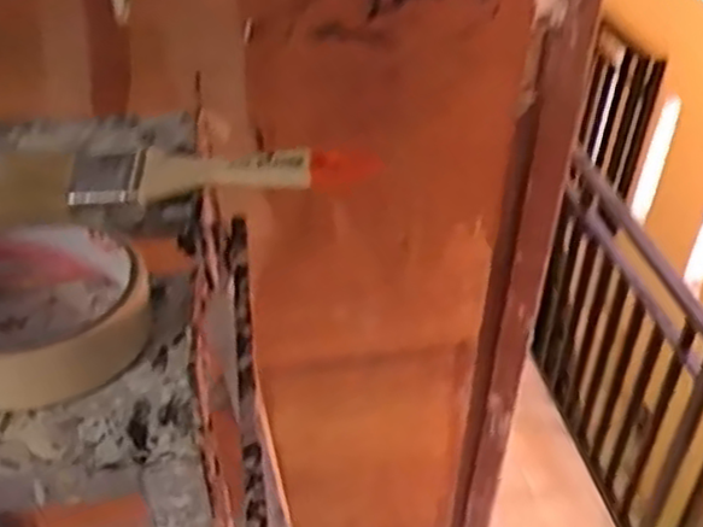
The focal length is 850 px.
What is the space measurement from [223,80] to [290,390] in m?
0.54

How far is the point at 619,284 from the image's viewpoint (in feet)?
8.15

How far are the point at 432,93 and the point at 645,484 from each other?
1.70 m

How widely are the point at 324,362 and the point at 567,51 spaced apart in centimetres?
58.3

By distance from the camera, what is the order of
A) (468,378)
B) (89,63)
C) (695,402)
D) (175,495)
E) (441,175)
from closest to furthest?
1. (175,495)
2. (89,63)
3. (441,175)
4. (468,378)
5. (695,402)

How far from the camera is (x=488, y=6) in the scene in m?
1.03

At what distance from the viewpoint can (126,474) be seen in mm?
292

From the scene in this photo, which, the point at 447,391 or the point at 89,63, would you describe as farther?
the point at 447,391

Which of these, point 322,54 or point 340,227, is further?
point 340,227

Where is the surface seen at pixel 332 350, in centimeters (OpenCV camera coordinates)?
(-3.0, 13.5, 131.9)

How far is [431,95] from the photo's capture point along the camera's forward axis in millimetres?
1084

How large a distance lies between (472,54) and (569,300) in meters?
1.79

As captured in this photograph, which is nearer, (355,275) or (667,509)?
(355,275)

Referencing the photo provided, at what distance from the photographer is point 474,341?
4.409ft

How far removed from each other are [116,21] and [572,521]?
2031 millimetres

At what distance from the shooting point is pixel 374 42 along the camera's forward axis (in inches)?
40.09

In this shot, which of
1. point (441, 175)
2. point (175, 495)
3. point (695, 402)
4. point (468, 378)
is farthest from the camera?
point (695, 402)

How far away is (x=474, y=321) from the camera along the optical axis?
1324mm

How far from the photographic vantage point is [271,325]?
4.194 feet

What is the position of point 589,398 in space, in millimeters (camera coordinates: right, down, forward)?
(760, 432, 2676)

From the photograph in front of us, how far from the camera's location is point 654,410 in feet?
7.73

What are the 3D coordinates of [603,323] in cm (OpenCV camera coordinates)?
(78.9, 18.9, 262.8)

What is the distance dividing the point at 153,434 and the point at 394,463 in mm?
1212
